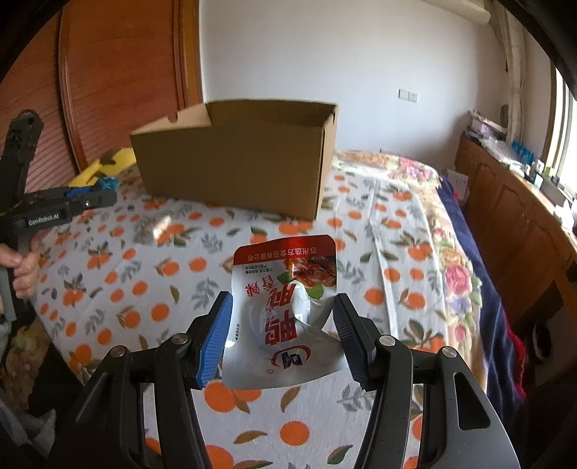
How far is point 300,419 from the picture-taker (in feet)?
0.392

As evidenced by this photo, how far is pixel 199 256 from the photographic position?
0.239 m

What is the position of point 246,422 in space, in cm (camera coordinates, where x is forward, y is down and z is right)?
(11.6, 13.0, -2.6)

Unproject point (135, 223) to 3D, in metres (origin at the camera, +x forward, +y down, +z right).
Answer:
(0.284, -0.024, -0.225)

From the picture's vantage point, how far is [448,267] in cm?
54.0

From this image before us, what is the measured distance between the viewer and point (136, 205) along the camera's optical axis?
322mm

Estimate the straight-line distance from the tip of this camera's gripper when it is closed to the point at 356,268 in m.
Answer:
0.124

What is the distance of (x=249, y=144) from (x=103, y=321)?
9.98 inches

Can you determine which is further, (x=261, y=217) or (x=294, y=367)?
(x=261, y=217)

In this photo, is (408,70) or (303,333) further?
(408,70)

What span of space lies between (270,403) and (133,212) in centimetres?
34.0

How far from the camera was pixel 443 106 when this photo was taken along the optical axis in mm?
1271

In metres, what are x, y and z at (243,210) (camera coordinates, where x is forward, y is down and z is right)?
(0.303, -0.039, -0.054)

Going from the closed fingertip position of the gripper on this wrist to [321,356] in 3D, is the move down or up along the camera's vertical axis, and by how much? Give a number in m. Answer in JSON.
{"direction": "down", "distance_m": 0.022}

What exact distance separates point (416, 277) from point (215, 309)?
0.704 feet

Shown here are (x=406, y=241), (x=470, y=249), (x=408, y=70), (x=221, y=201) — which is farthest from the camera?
(x=408, y=70)

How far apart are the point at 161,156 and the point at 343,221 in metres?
0.276

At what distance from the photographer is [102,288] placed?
7.67 inches

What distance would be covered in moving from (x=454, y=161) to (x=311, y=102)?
1.973 m

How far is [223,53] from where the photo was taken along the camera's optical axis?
149.9 centimetres

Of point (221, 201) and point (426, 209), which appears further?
point (426, 209)

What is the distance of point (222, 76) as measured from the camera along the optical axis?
1.669 metres

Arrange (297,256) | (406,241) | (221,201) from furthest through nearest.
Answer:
(221,201), (406,241), (297,256)

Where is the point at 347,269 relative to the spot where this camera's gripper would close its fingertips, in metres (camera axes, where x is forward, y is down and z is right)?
(0.096, -0.005, 0.067)

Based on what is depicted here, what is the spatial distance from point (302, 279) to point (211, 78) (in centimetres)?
237.2

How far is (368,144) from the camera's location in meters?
1.767

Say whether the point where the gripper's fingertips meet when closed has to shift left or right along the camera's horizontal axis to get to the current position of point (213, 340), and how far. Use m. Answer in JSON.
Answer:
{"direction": "left", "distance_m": 0.030}
